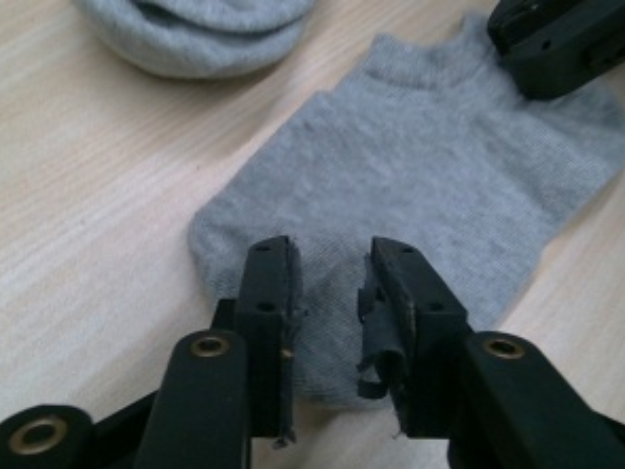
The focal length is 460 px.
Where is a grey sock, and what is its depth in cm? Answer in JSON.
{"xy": [418, 158], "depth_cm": 12.7}
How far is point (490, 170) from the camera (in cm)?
13.3
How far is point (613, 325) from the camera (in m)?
0.13
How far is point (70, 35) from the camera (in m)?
0.14
